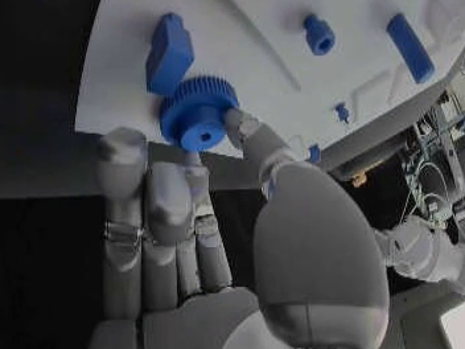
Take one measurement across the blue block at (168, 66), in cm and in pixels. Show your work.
True size ≈ 3.1 cm
Edge pixels: (161, 97), (180, 17)
Size in pixels = √((180 - 161)² + (97 - 17)²) = 82 px
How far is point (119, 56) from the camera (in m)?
0.072
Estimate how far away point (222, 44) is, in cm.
8.8
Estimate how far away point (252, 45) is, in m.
0.094
